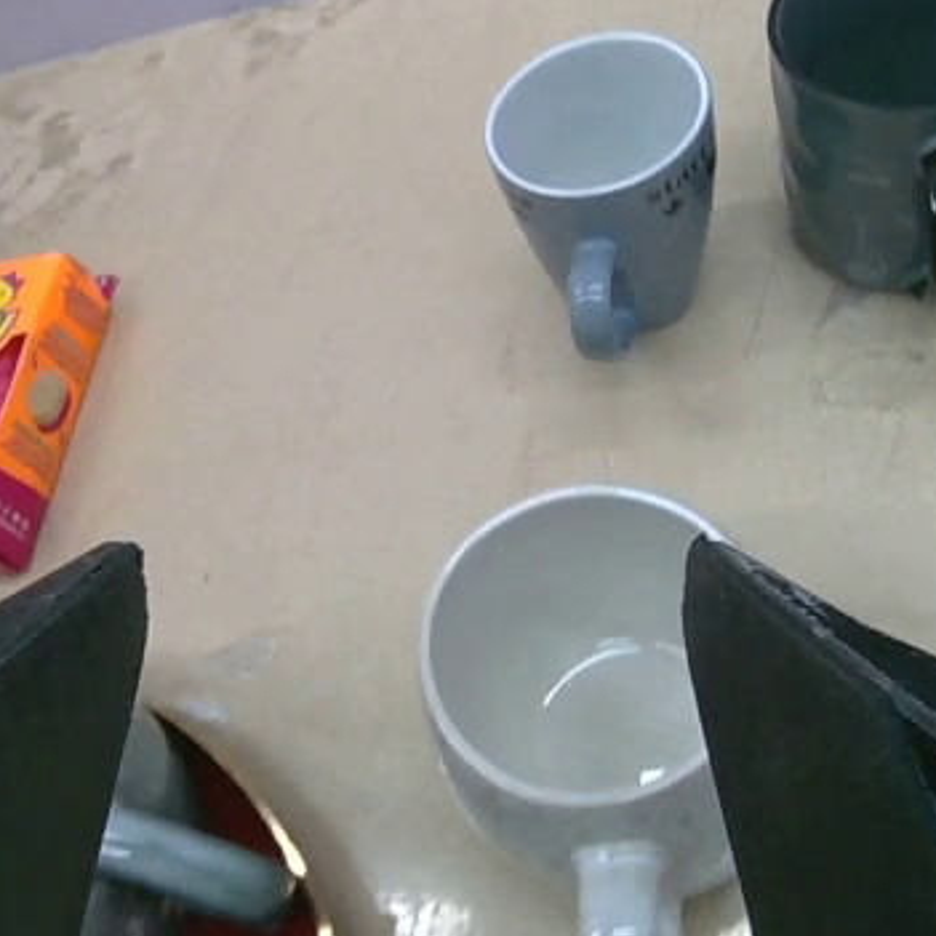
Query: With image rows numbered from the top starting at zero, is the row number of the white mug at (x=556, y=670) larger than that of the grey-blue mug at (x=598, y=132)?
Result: yes
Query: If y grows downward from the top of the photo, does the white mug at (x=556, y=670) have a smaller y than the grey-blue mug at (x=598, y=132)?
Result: no
